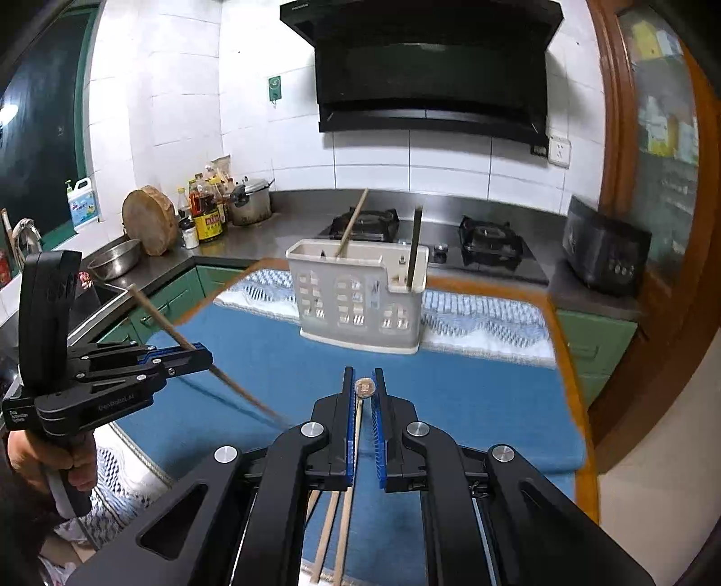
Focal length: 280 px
The distance from the camera to point (574,192) is 80.7 cm.
Measured from the camera, point (403,464) is 6.9 cm away.
How much farther point (265,100) is than point (403,302) from the camera: 62.7 cm.
The distance between the camera and point (348,460) comes out to 7.1 cm.
The direct distance between point (296,231) and point (265,100) works out to 72.0 cm.
How much farther point (296,231) is than point (367,480) from the camera: 76.6 cm.
The straight-line distance between point (574,192) and point (348,460) is 125.8 cm.
